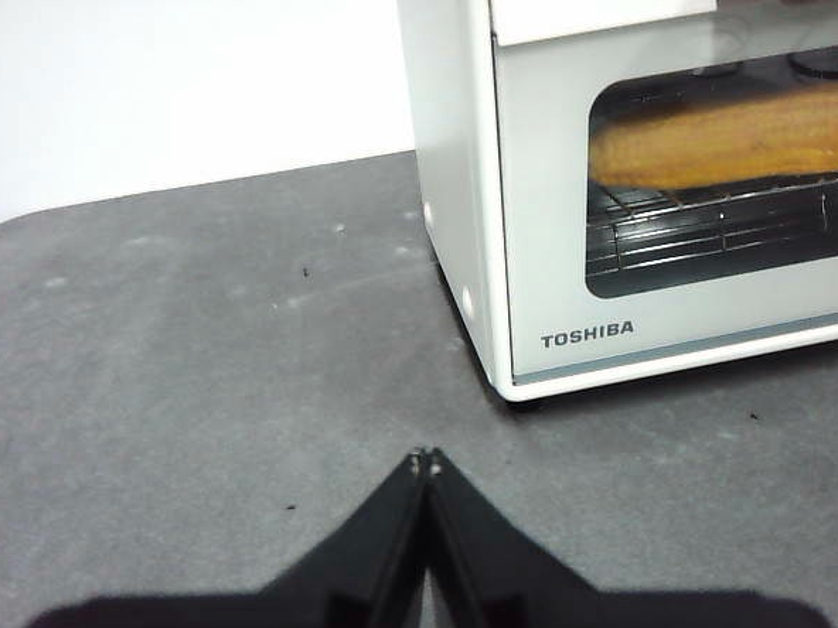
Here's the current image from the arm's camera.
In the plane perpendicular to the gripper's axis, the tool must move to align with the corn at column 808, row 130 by 149 millimeters right and 59 millimeters up.
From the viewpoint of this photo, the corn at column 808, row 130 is 252 millimeters away.
